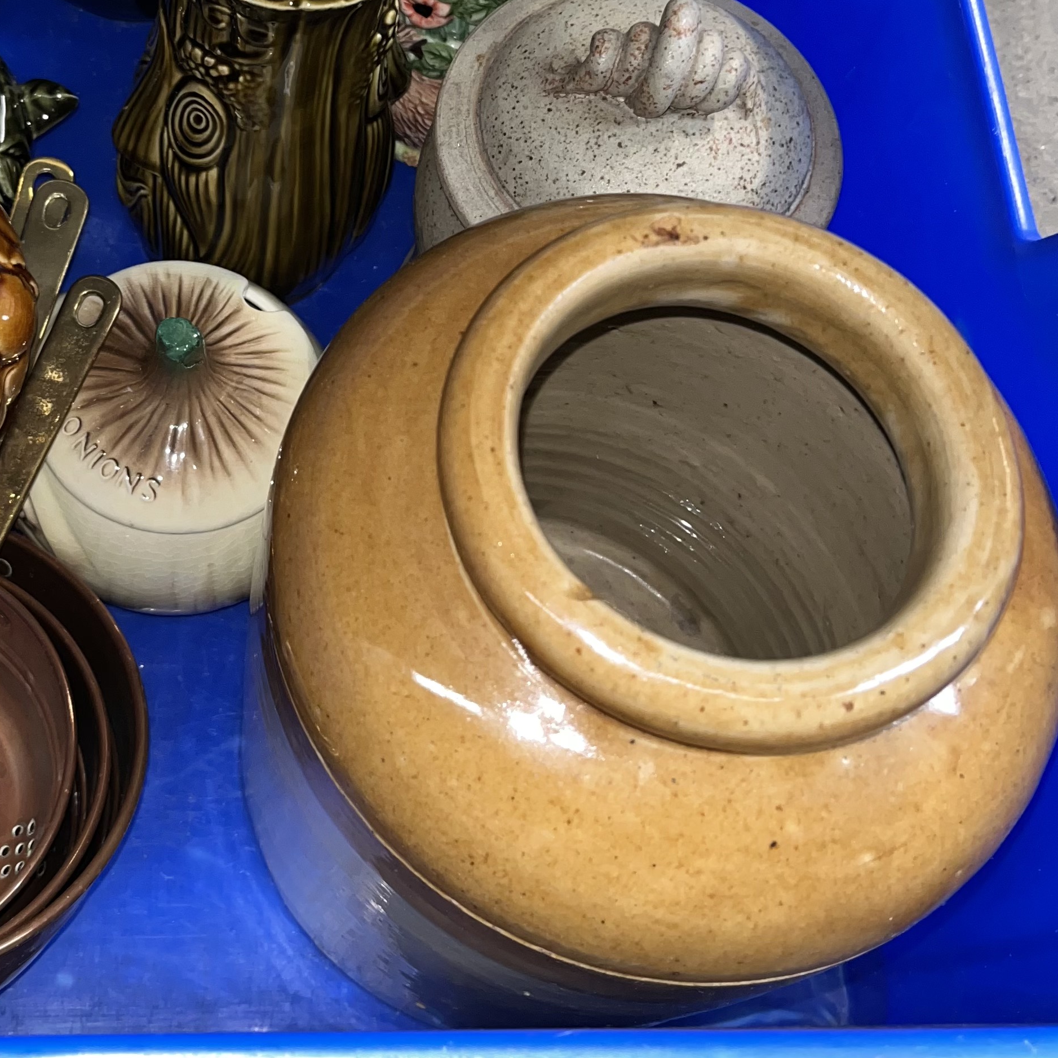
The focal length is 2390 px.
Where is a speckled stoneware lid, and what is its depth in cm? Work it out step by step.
Pixel: (630, 106)
Endpoints: (441, 102), (829, 109)
Size in pixels = √((829 - 441)² + (109 - 102)²) = 388 px
Physical size ≈ 11.5 cm
Distance from the camera = focal length × physical size / size in pixels = 2390 × 11.5 / 388 = 70.8 cm
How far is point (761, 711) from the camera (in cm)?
52.0
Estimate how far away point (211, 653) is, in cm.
76.6
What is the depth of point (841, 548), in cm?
63.4
